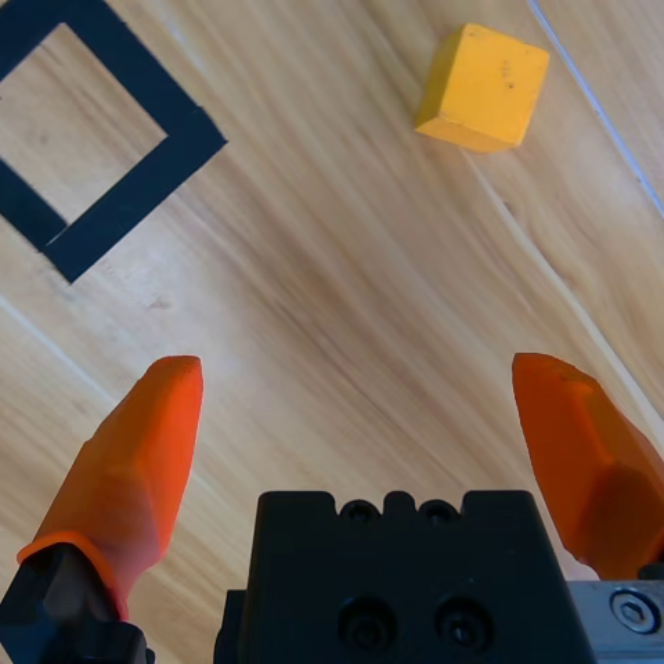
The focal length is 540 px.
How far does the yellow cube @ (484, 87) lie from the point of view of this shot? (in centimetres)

23 centimetres

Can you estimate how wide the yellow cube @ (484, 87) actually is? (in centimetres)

5 centimetres

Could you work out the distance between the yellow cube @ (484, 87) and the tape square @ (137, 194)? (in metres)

0.16 metres

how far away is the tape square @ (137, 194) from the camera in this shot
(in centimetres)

26 centimetres

